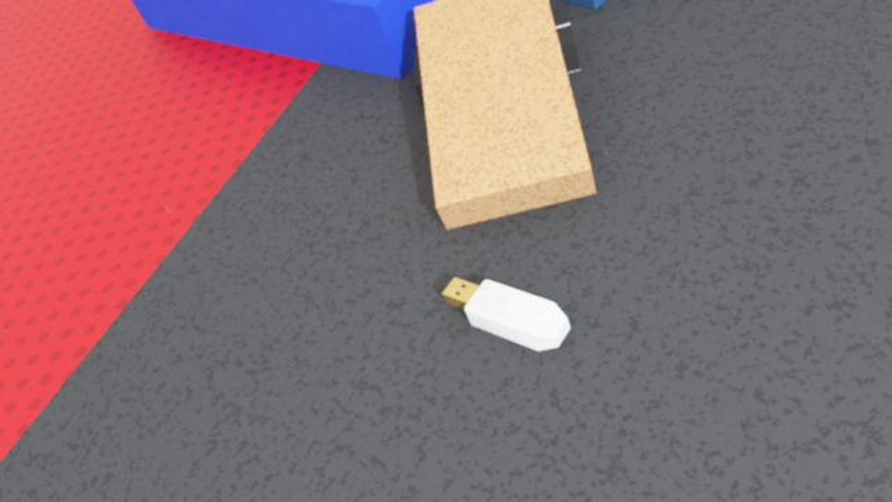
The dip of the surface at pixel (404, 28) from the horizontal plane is 90°.
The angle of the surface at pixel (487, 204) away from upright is 10°.
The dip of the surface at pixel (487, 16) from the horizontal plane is 10°.
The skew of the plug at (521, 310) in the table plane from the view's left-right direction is 35°.
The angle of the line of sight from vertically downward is 46°.
